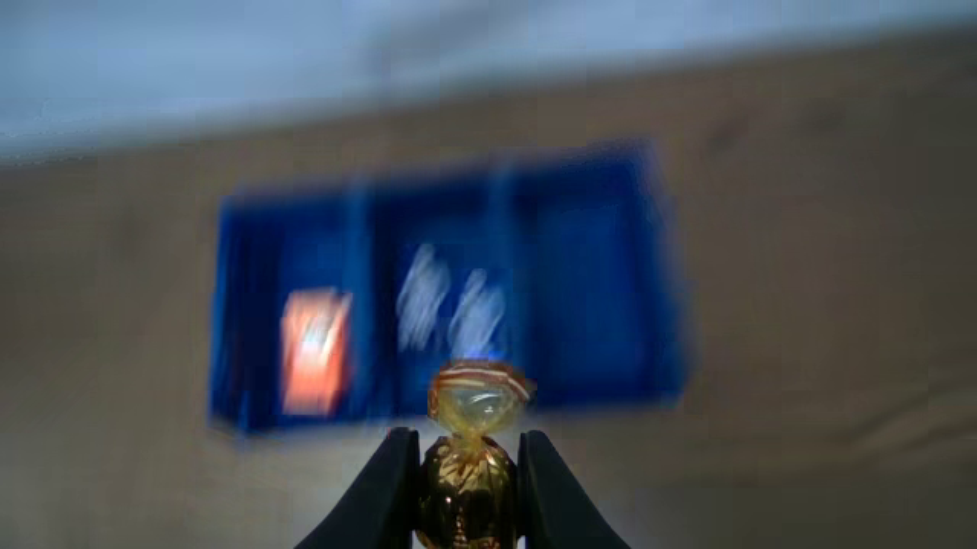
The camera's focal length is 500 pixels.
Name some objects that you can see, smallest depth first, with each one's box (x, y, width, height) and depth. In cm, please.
1. orange wrapped candy: [282, 290, 69, 125]; 36.1 cm
2. blue compartment tray: [211, 145, 474, 287]; 39.6 cm

